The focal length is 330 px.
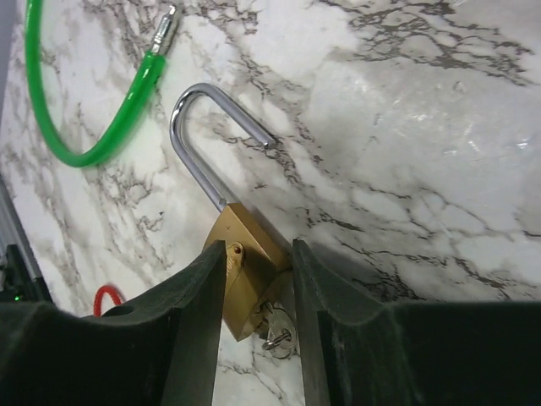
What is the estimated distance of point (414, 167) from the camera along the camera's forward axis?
12.4 centimetres

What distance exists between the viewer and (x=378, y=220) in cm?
13.3

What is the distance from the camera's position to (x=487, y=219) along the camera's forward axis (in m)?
0.110

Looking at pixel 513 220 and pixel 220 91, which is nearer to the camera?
pixel 513 220

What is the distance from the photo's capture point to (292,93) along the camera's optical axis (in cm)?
15.7

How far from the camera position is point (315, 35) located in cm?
14.8

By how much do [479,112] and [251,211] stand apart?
0.110 m

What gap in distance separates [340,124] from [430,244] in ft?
0.199

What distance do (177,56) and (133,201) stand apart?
4.41 inches

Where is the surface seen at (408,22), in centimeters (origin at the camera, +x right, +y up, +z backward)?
(5.1, 6.8, -12.3)

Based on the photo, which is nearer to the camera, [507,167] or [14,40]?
[507,167]

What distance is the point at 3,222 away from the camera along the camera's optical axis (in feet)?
1.666

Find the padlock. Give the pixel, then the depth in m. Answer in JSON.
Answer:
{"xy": [245, 271], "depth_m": 0.156}

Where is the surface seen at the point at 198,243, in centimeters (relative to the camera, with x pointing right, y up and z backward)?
(-4.6, -2.4, -20.6)

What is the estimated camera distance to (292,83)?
15.7cm

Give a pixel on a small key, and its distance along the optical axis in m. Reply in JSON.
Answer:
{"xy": [277, 330], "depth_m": 0.162}

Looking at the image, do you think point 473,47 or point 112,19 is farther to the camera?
point 112,19

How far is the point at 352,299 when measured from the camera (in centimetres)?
8.0

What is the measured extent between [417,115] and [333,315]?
0.291ft
